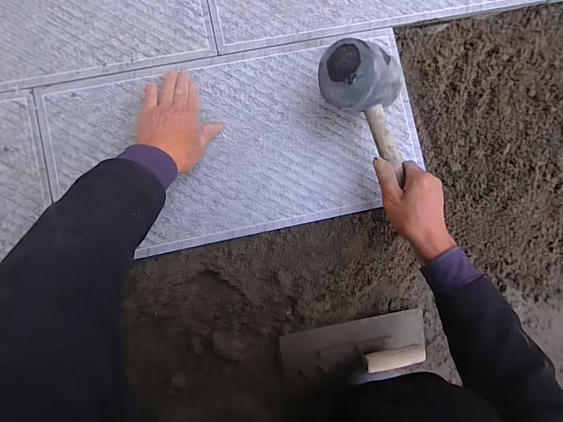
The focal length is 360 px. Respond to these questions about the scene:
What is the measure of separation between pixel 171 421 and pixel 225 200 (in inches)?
15.64

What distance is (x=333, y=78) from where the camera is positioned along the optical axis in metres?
0.46

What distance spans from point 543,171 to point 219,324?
615mm

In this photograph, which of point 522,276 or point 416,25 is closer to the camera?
point 416,25

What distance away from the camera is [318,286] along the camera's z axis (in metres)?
0.60

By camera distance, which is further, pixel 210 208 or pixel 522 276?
pixel 522 276

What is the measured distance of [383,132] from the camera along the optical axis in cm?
50.0

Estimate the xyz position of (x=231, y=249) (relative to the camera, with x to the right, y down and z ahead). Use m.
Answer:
(-0.079, 0.061, 0.576)

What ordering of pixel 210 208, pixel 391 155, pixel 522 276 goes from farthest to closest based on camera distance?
pixel 522 276
pixel 210 208
pixel 391 155

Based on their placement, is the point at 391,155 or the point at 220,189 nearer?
the point at 391,155

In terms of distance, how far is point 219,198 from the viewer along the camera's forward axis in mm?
577

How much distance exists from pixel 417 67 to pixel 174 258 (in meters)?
0.53

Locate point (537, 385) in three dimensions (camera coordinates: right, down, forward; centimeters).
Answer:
(27.8, 19.0, 37.8)

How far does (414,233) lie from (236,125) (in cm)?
32.4

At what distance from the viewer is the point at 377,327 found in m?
0.66

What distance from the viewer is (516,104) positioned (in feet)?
2.03

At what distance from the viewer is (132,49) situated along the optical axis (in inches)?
23.14

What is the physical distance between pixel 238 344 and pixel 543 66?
0.73 meters

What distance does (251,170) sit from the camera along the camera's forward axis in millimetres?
582

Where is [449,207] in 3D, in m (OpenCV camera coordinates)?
(0.285, -0.006, 0.597)

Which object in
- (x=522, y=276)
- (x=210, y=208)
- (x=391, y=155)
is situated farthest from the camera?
(x=522, y=276)

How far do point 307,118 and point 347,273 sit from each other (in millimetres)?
269

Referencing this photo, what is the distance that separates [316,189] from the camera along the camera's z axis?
58.3 centimetres
